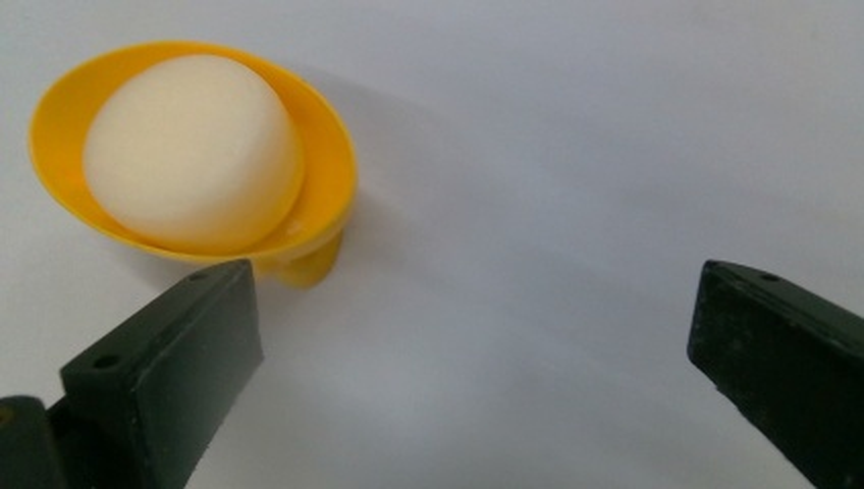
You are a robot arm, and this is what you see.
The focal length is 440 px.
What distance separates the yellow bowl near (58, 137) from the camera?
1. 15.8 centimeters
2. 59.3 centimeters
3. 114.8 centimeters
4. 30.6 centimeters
1
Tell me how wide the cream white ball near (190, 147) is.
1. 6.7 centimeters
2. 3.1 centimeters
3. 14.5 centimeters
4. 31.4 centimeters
1
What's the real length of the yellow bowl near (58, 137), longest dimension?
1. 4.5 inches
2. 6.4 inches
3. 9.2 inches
1
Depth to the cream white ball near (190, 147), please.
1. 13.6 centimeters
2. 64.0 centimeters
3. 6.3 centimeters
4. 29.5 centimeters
1
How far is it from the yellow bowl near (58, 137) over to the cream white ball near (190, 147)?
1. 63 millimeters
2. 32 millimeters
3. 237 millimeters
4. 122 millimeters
1
